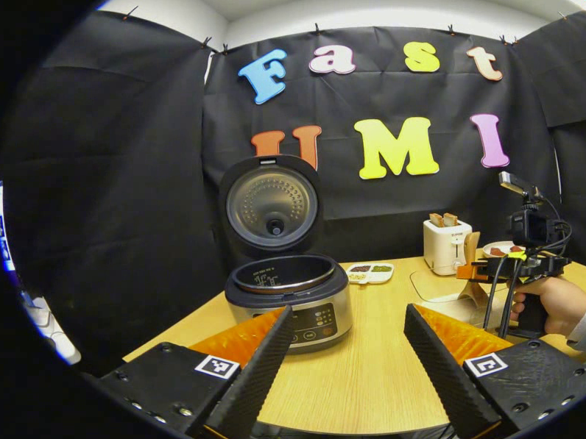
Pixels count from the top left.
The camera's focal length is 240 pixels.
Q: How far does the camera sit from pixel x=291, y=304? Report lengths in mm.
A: 324 millimetres
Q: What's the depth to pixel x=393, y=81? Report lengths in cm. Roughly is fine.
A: 85 centimetres
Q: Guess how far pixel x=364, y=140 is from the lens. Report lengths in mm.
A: 921 millimetres
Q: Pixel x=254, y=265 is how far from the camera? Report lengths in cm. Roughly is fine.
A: 50 centimetres
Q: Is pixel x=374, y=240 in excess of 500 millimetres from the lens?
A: yes
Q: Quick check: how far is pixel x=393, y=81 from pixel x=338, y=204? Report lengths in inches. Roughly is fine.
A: 28 inches
